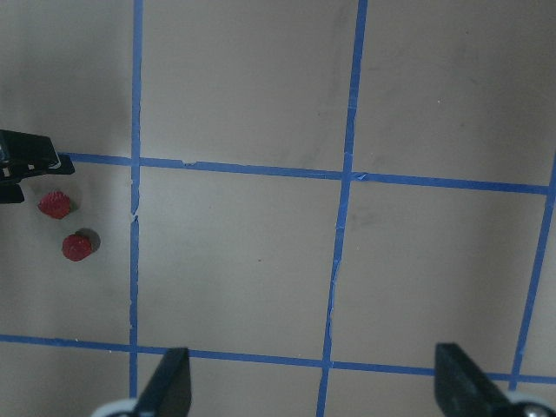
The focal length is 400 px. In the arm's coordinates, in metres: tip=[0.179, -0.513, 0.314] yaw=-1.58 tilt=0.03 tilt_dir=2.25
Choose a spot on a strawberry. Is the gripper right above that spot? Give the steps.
Strawberry: at (55, 204)
Going straight down, the gripper lands at: (297, 226)
Gap right in the picture ≈ -0.270 m
Gap up in the picture ≈ 0.034 m
Picture right, in the arm's axes = (cos(yaw), sin(yaw)) = (cos(-1.58), sin(-1.58)) = (-0.009, -1.000)
Picture up, in the arm's axes = (-sin(yaw), cos(yaw)) = (1.000, -0.009)
Move = gap right * picture right + gap up * picture up = -0.270 * (-0.009, -1.000) + 0.034 * (1.000, -0.009) = (0.036, 0.270) m
Goal = tip + move = (0.179, -0.513) + (0.036, 0.270) = (0.215, -0.243) m
Length of the move = sqrt(0.036^2 + 0.270^2) = 0.272 m
Lined up (within 0.02 m)? 0.272 >= 0.02, so no
